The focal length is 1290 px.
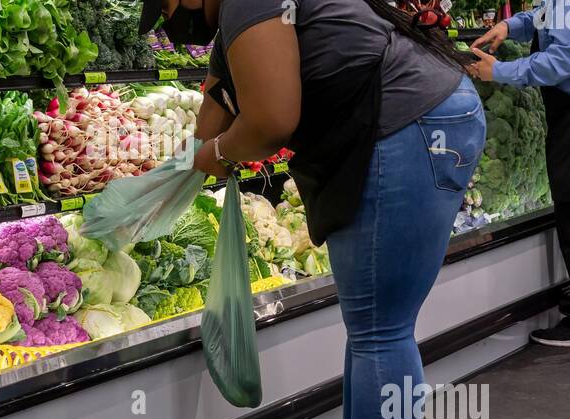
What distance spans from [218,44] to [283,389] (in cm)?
155

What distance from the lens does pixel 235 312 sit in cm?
412

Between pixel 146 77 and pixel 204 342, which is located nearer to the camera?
pixel 204 342

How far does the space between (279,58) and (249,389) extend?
4.14 feet

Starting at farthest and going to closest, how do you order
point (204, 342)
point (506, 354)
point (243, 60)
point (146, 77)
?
point (506, 354) → point (146, 77) → point (204, 342) → point (243, 60)

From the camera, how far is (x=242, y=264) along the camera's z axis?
414 cm

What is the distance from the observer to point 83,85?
5.06 m

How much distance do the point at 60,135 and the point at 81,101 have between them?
10.6 inches

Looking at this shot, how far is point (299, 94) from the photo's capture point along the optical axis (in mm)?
3428

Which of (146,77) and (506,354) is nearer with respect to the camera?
(146,77)

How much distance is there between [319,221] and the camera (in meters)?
3.79

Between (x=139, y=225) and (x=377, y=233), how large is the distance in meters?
1.08

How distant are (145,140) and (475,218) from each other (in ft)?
7.32

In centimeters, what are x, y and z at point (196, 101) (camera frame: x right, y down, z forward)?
(-40, -49, 579)

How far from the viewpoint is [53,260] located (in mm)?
4672

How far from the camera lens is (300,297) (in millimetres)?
4898

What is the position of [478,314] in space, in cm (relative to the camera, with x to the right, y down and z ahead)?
(91, 50, 628)

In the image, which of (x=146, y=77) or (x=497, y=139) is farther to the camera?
(x=497, y=139)

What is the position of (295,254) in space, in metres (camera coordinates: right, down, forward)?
(0.04, 0.20, 5.76)

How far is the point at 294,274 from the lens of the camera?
18.1ft

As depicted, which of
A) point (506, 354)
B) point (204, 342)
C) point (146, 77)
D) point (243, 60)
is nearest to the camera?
point (243, 60)

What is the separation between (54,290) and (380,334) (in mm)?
1294

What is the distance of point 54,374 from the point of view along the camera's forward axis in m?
3.70
